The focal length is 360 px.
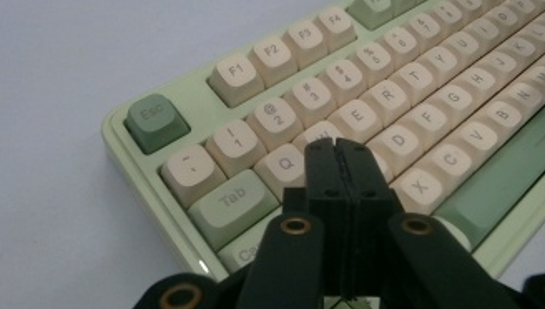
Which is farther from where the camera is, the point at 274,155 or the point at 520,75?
the point at 520,75

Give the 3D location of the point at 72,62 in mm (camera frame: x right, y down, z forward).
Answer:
(-112, -52, 209)

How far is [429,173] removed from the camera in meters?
0.13

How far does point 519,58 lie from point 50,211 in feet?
0.75

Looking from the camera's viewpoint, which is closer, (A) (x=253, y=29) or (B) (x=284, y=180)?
(B) (x=284, y=180)

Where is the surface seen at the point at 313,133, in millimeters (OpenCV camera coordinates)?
(16, -8, 142)

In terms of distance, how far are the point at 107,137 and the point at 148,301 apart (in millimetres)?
101

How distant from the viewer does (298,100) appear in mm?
146

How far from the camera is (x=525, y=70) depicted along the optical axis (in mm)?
170

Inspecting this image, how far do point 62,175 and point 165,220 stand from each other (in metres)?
0.07

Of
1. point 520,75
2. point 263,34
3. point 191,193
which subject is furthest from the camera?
point 263,34

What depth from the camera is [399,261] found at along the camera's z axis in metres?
0.06

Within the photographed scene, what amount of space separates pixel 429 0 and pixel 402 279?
0.608 feet

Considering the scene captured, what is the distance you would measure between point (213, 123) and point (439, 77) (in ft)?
0.35

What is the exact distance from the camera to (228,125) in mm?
139

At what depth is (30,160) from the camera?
17.3 centimetres

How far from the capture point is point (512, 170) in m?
0.14

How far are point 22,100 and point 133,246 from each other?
107 millimetres

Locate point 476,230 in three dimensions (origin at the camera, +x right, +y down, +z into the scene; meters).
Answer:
(0.072, 0.027, 0.123)

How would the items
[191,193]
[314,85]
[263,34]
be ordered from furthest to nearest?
[263,34]
[314,85]
[191,193]

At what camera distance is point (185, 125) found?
0.15 meters

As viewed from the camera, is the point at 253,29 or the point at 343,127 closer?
the point at 343,127

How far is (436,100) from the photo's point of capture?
15.4cm
